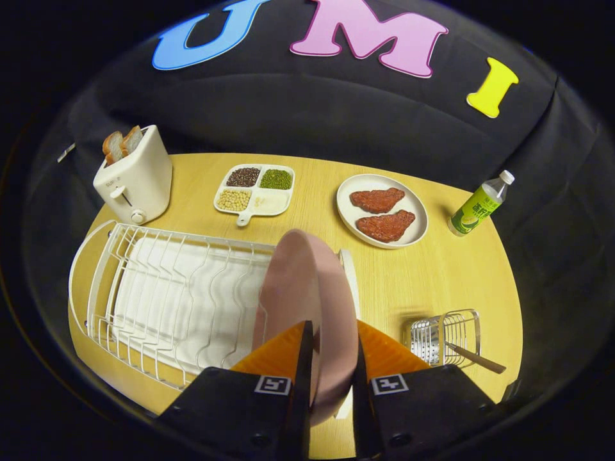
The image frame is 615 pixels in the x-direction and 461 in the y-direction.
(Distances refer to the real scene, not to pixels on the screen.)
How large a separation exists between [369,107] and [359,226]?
1.234 feet

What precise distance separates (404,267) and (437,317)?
129 millimetres

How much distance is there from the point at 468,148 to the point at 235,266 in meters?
0.79

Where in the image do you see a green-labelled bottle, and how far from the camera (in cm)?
(480, 203), 31.8 cm

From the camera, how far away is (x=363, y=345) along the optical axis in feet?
0.31

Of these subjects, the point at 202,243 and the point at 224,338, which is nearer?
the point at 224,338

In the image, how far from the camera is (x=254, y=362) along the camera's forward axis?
0.266ft

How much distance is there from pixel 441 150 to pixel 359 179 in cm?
37.1

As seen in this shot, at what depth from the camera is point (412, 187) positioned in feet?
1.59

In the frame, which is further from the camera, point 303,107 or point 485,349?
point 303,107

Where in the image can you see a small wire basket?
(443, 336)

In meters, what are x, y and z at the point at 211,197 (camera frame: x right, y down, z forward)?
(-0.207, -0.082, 0.414)

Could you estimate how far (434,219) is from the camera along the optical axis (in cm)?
42.4

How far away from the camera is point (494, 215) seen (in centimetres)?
67.3

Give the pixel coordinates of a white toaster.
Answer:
(136,175)

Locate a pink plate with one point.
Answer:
[302,294]

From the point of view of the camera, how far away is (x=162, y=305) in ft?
0.84

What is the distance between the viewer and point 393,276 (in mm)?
332

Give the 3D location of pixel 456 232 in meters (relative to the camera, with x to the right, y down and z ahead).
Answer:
(0.341, 0.001, 0.397)

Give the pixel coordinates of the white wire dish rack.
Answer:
(175,294)

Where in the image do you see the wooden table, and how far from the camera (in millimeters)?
(430, 275), 337 millimeters

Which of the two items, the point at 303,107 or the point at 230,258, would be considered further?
the point at 303,107

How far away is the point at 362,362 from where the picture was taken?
80 millimetres
